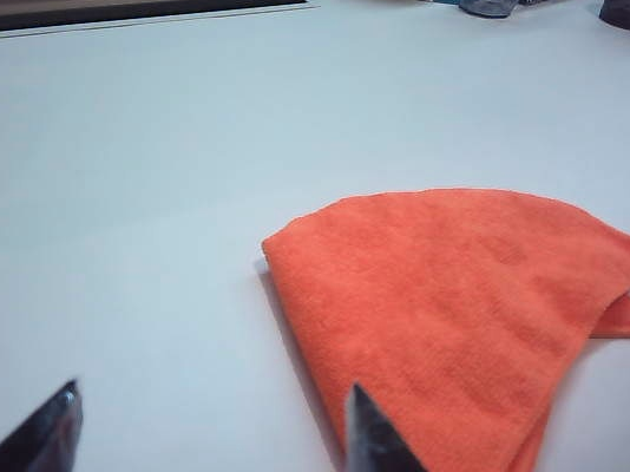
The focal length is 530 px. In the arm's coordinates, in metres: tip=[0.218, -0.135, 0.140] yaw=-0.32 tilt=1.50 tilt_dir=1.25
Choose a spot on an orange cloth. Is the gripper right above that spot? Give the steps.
Orange cloth: at (455, 301)
Where the gripper would land: below the picture
Offset right in the picture ≈ 0.097 m
Offset up in the picture ≈ 0.123 m
Picture right, in the arm's axes = (cos(yaw), sin(yaw)) = (cos(-0.32), sin(-0.32)) = (0.949, -0.315)
Picture up, in the arm's axes = (-sin(yaw), cos(yaw)) = (0.315, 0.949)
Move = offset right * picture right + offset up * picture up = 0.097 * (0.949, -0.315) + 0.123 * (0.315, 0.949) = (0.131, 0.086) m
New position = tip + move = (0.218, -0.135) + (0.131, 0.086) = (0.349, -0.049) m
Length of the move = sqrt(0.131^2 + 0.086^2) = 0.157 m
Lined up (within 0.02 m)? 0.157 >= 0.02, so no
